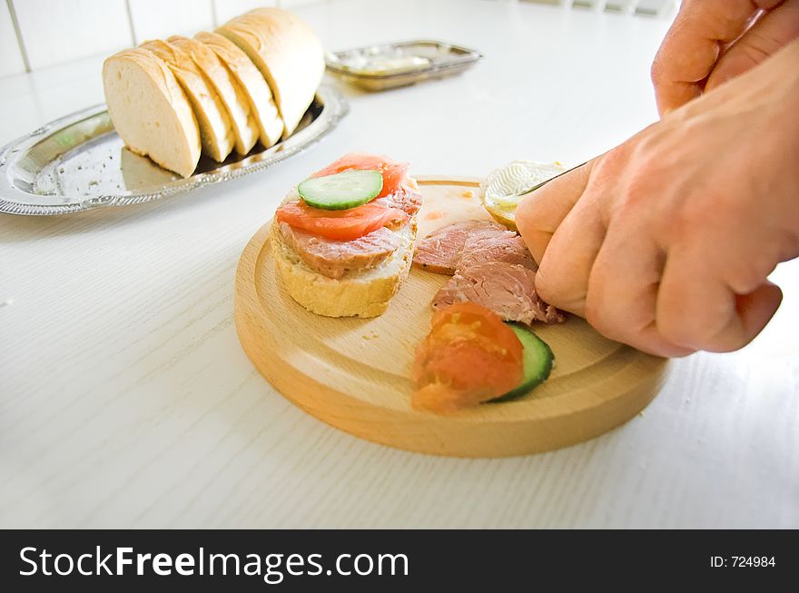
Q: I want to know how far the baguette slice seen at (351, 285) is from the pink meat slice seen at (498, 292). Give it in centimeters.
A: I'd say 7.7 cm.
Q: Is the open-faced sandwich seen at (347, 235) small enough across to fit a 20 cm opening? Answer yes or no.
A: Yes.
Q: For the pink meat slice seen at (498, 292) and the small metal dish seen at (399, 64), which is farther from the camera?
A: The farther one is the small metal dish.
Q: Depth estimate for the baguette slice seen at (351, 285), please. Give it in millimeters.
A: Roughly 497 mm from the viewpoint.
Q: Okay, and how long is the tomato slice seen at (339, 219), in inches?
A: Looks like 2.7 in.
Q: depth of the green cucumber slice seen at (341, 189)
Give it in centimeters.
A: About 52.4 cm from the camera.
